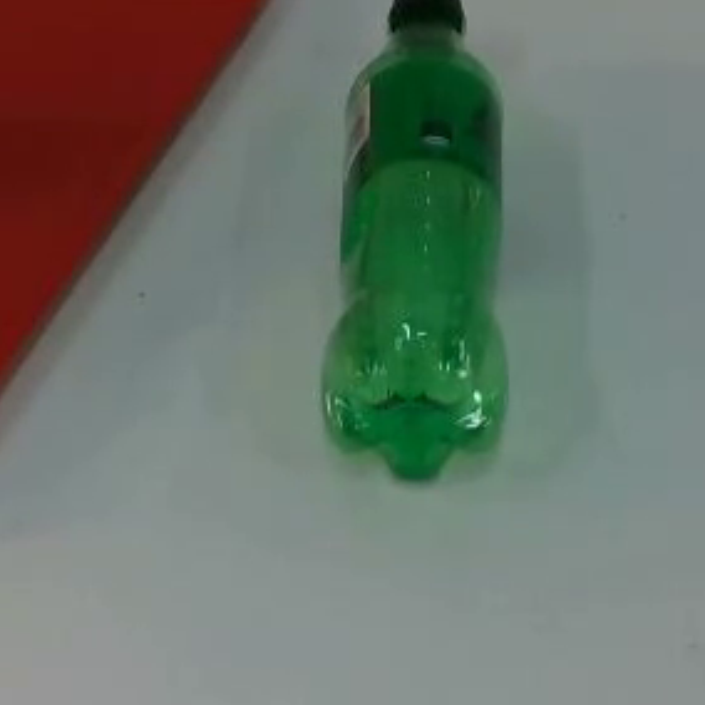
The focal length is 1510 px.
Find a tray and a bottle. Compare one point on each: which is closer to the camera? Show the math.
Tray: pixel (11, 18), depth: about 69.0 cm
Bottle: pixel (413, 368), depth: about 47.5 cm
Depths: 47.5 < 69.0
Closer to the camera: bottle
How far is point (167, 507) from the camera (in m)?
0.504
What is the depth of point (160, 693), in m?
0.457
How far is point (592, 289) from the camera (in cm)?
56.2
